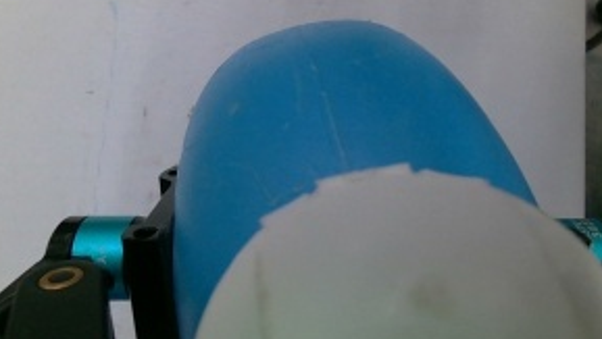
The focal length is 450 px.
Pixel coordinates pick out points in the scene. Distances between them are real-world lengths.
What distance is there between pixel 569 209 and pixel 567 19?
12.0cm

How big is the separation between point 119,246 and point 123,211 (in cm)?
19.9

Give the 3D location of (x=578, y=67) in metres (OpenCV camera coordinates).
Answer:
(0.173, -0.064, 0.286)

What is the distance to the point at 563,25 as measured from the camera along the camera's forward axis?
290mm

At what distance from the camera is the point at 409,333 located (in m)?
0.060

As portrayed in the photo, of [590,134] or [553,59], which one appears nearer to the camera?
[553,59]

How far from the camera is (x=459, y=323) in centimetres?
6.1

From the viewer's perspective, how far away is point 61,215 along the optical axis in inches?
11.16

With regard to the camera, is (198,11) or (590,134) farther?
(590,134)

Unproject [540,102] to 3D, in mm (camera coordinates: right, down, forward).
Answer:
(149, -41, 284)

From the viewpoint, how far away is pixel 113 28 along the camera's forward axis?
11.76 inches

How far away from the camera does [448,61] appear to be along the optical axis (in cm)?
28.9

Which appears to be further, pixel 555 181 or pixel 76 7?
pixel 76 7

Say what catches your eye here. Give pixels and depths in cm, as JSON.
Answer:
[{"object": "white cap", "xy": [425, 308], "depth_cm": 6.1}]

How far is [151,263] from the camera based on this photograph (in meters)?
0.094

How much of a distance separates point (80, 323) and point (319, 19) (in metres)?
0.259

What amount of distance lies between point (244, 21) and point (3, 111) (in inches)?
6.66

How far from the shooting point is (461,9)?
29.3cm
